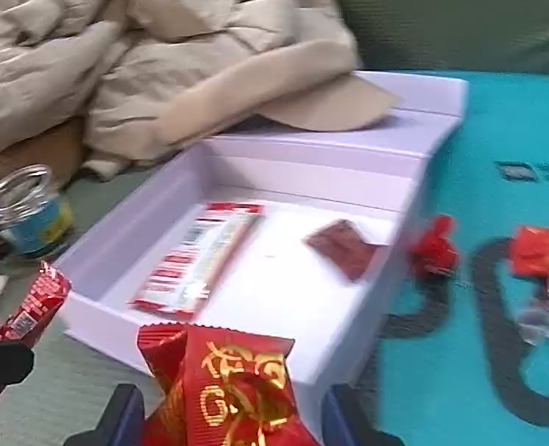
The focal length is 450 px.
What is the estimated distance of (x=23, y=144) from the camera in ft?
1.652

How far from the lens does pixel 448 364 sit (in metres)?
0.264

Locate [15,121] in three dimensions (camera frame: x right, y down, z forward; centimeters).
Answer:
(-28.9, -12.4, 44.7)

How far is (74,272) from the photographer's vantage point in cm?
33.1

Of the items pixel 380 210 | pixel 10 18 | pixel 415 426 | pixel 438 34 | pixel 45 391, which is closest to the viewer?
pixel 415 426

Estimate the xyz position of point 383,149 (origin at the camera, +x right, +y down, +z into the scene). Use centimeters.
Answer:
(9.0, -6.1, 36.5)

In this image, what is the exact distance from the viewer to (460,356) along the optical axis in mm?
266

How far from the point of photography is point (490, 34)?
0.647 metres

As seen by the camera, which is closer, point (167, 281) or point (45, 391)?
point (45, 391)

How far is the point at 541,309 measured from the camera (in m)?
0.284

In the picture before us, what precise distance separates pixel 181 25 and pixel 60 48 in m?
0.160

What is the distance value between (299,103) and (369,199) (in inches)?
4.47

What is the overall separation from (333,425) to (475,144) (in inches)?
17.71

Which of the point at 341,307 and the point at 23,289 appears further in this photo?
the point at 23,289

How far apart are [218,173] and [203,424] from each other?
14.85 inches

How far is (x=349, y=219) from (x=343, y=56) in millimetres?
172

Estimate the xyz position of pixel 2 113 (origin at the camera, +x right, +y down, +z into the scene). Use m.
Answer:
(-0.297, -0.131, 0.430)

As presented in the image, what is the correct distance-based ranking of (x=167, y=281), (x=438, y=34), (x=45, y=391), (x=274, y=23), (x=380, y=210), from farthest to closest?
(x=438, y=34), (x=274, y=23), (x=380, y=210), (x=167, y=281), (x=45, y=391)

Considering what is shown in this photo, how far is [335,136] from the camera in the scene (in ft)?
1.326

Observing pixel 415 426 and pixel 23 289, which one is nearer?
pixel 415 426

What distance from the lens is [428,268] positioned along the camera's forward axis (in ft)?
1.041

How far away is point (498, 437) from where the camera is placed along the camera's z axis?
0.216 m

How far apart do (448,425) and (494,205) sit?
225 mm
